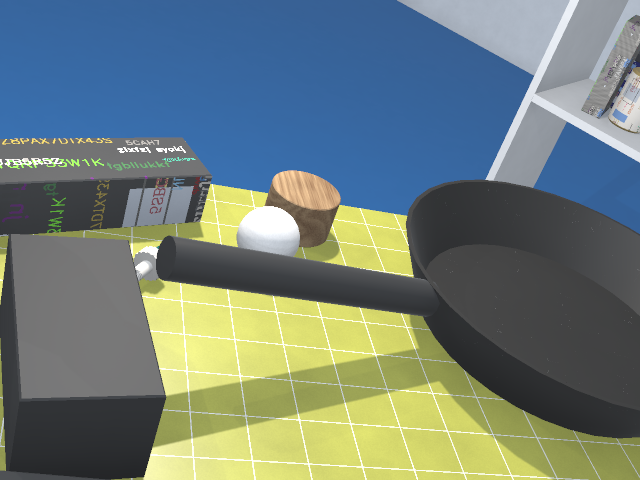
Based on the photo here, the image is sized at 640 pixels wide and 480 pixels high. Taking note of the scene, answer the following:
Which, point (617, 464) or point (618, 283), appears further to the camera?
point (618, 283)

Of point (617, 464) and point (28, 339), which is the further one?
point (617, 464)

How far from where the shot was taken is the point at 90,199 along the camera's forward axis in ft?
1.632

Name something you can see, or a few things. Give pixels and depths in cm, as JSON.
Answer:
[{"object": "cylinder", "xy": [306, 204], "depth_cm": 55.2}, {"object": "box", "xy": [76, 359], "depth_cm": 34.8}]

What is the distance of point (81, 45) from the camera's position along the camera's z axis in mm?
2707

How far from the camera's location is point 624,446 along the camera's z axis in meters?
0.495

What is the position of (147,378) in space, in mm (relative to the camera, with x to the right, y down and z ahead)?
(-72, 58, 351)

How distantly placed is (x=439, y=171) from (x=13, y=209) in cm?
233.9

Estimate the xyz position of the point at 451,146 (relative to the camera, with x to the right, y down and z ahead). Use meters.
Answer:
(0.461, -0.328, 2.934)

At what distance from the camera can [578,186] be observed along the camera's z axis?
9.776 ft

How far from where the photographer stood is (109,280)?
0.396 meters

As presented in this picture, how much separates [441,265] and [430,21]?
12.269 ft

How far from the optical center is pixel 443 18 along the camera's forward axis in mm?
4133

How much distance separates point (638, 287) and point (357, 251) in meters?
0.219

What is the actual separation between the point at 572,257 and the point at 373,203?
1.777 meters

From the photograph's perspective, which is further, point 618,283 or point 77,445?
point 618,283

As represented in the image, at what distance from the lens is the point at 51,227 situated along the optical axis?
495mm

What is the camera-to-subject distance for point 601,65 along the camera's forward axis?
370.5 centimetres
